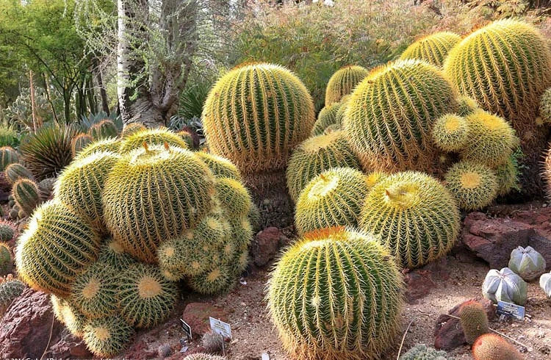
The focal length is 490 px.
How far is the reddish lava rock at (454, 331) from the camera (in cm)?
262.1
